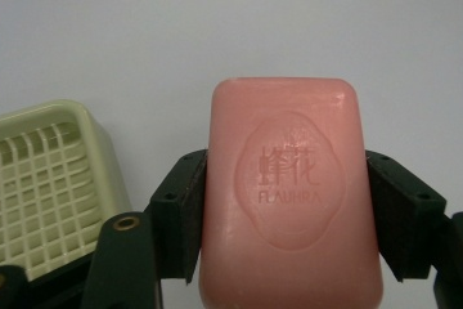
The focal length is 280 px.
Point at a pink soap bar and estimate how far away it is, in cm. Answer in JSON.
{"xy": [290, 254], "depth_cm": 7.5}
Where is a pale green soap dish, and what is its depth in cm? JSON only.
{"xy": [53, 192], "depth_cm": 16.5}
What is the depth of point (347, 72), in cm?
25.0
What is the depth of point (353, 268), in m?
0.074
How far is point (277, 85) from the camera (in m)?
0.090
